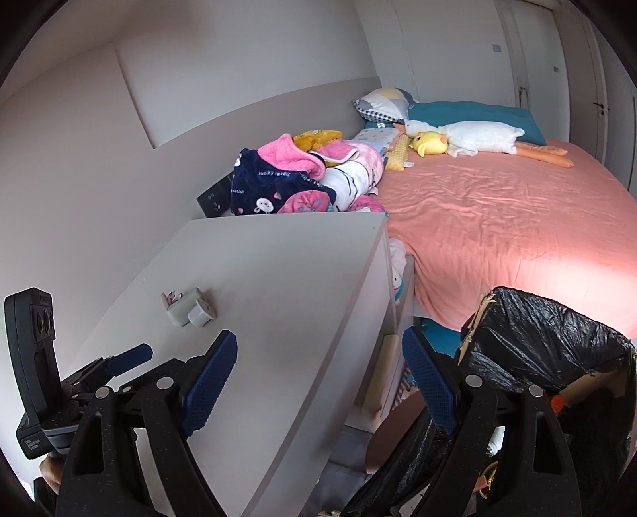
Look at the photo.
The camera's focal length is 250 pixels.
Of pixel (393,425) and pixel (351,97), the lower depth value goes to pixel (393,425).
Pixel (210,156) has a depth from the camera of 23.5 inches.
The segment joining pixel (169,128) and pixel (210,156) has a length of 6.3 inches.
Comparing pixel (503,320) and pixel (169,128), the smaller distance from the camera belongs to pixel (503,320).
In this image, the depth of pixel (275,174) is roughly 22.2 inches.
